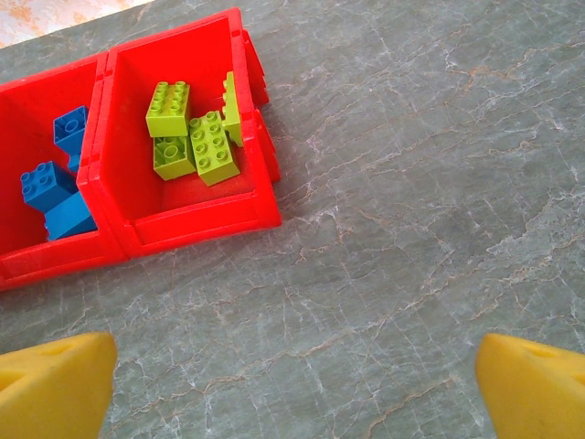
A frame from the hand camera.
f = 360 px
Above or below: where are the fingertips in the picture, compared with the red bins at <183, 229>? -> In the picture, the fingertips are below the red bins at <183, 229>.
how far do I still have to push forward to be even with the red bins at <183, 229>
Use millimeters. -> I'd say 159 mm.
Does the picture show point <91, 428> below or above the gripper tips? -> In the picture, point <91, 428> is below the gripper tips.
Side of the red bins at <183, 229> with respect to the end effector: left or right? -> Looks like left.
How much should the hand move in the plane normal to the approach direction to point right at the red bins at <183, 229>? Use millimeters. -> It's 82 mm to the left and 48 mm down.
